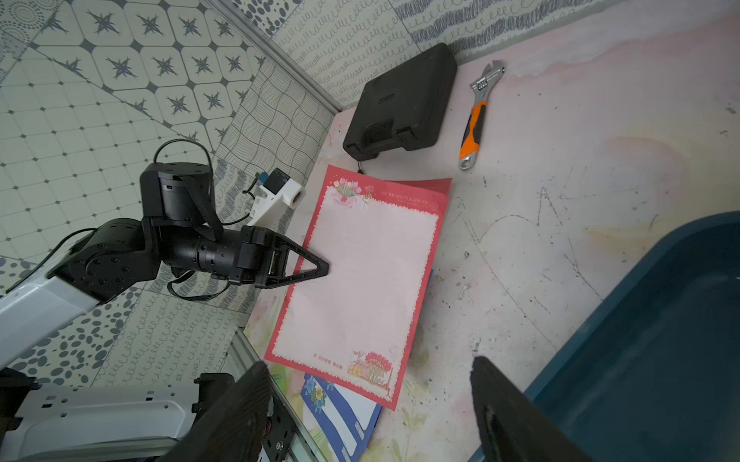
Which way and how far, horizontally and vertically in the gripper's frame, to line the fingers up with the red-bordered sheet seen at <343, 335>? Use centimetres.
left: 3 cm and down: 17 cm
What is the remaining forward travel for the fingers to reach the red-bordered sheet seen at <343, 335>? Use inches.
7 in
